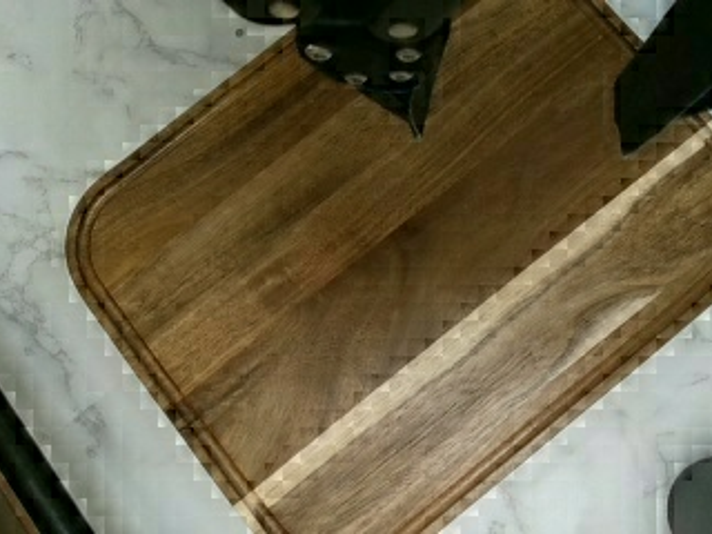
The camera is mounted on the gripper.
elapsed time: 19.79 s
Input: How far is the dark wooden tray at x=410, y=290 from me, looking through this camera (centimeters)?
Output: 43.8 centimetres
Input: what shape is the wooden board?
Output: rectangle with rounded corners
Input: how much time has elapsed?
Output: 19.79 s
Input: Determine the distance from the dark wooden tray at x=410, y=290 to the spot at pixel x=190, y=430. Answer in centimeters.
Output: 16.4 centimetres
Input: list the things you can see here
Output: wooden board, marble-look surface, black gripper fingers, dark objects at the edges
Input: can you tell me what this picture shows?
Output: a brown wooden board with a pale stripe lies on a white marble-look surface, with black gripper parts reaching in from the top.
